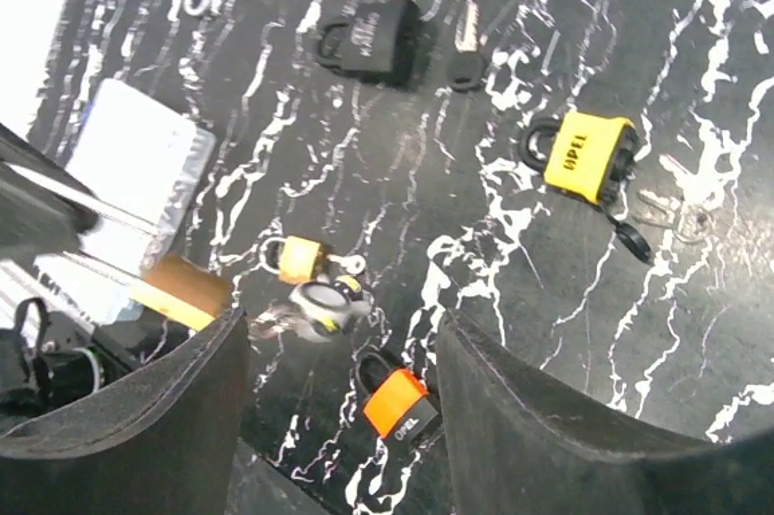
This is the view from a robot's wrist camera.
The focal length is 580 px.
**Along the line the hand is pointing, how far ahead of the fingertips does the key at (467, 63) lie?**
~273 millimetres

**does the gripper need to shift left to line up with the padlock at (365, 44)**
no

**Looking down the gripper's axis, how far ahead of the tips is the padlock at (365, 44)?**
~301 millimetres

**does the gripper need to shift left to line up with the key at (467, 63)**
no

